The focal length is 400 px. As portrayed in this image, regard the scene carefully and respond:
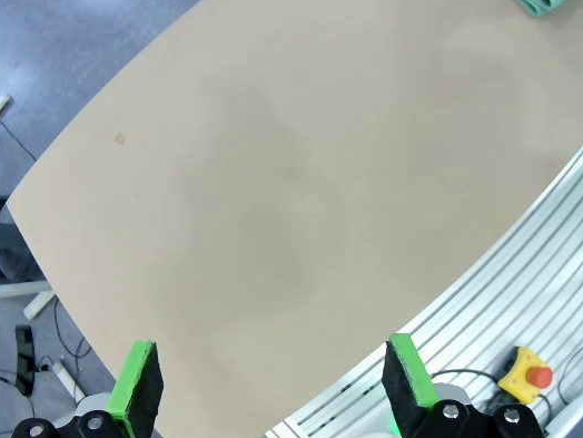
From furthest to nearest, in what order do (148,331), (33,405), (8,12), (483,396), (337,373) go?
1. (8,12)
2. (33,405)
3. (483,396)
4. (148,331)
5. (337,373)

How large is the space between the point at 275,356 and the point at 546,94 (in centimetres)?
58.5

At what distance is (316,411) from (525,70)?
2.238 feet

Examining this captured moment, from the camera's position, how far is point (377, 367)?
0.666 m

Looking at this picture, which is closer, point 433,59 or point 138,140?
point 433,59

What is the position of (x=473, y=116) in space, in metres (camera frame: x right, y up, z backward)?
(0.270, 0.153, -0.546)

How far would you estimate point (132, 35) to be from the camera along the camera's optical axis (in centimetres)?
160.4

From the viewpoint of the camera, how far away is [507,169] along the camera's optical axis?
0.534 m

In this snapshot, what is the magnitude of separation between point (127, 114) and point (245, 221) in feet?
0.879

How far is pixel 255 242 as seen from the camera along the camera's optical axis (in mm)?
566

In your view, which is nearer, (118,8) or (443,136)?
(443,136)

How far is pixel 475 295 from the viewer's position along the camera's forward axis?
0.654 meters

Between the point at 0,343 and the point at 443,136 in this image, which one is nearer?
the point at 443,136

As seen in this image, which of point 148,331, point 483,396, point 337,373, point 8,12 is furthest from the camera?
point 8,12

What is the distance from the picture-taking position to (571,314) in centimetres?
63.0

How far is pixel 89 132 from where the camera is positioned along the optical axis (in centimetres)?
61.1

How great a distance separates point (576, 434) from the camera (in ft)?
1.786

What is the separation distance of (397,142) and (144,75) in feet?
1.364

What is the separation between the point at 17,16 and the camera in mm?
1729

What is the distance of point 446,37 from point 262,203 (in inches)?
15.30

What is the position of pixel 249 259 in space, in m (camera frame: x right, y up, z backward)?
(-0.059, -0.056, -0.565)

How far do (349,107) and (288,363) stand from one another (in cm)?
37.6

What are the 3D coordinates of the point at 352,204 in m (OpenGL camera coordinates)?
(0.084, 0.020, -0.555)
